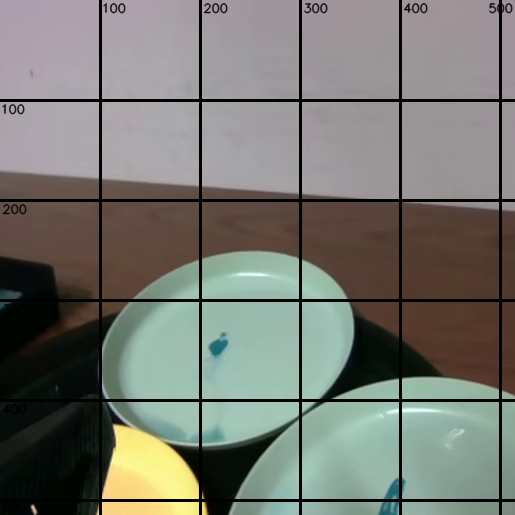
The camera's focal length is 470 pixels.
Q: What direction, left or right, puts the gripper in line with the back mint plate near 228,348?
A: left
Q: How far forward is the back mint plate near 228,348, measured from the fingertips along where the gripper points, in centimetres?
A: 22.1
